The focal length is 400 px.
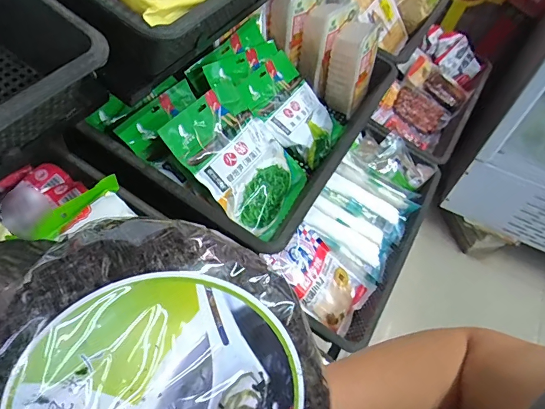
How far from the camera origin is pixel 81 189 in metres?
0.565

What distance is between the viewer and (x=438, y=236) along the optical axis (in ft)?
5.945

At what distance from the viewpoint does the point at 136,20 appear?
16.86 inches

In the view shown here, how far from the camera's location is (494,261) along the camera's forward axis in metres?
1.785

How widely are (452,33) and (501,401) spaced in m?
1.357

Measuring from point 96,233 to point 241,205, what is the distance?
0.439 m

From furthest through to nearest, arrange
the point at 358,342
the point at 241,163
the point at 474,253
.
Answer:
the point at 474,253 > the point at 358,342 > the point at 241,163

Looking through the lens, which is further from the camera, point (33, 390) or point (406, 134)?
point (406, 134)

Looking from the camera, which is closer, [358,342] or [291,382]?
[291,382]

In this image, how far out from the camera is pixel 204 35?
57.2 cm

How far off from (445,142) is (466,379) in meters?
0.947

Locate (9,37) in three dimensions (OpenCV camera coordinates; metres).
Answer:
(-0.317, -0.201, 0.461)

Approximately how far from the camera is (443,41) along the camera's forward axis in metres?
1.358

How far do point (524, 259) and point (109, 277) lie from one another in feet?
6.285

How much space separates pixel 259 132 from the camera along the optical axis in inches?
26.37

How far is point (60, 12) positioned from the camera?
1.343ft

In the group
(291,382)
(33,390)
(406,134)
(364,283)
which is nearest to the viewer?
(33,390)

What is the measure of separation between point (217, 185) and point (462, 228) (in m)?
1.435

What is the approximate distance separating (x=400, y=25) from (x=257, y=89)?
474mm

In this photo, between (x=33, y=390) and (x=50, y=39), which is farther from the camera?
(x=50, y=39)

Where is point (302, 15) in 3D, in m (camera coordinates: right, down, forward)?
(0.059, -0.381, 0.817)

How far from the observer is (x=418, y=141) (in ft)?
4.125

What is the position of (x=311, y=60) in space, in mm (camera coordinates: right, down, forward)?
(81, -303, 856)
